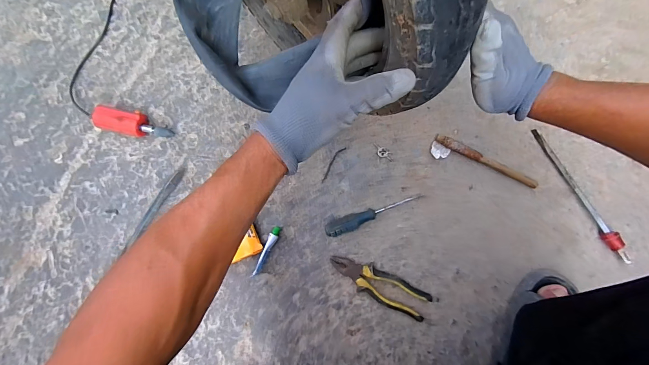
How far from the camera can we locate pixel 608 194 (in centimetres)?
54.7

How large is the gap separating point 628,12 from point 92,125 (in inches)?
41.29

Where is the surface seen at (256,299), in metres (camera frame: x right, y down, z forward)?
(-0.127, 0.219, 0.576)

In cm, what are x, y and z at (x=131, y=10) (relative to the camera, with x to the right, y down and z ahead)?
(-40.0, -35.7, 63.6)

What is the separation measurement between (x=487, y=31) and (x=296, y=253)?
458mm

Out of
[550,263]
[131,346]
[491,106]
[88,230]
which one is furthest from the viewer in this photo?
[88,230]

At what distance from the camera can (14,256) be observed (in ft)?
2.01

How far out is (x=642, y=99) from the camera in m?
0.26

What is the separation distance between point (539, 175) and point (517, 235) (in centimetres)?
11.8

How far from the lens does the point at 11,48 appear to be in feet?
2.12

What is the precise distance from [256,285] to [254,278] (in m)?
0.01

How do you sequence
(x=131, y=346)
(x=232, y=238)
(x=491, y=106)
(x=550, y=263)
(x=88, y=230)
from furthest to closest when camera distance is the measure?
(x=88, y=230) → (x=550, y=263) → (x=491, y=106) → (x=232, y=238) → (x=131, y=346)

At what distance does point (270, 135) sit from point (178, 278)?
0.13 m

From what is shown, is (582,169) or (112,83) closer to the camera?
(582,169)

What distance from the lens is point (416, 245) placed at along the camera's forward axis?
56.9 centimetres

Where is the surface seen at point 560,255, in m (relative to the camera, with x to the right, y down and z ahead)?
(0.423, 0.131, 0.550)

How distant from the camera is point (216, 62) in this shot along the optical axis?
0.37m

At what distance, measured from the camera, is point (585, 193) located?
0.55 metres

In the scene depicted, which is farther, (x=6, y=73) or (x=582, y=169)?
(x=6, y=73)

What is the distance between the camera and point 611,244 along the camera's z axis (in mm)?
535

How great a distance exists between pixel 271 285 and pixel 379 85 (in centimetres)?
45.3

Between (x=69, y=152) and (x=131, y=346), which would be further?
(x=69, y=152)

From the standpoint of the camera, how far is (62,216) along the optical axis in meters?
0.62
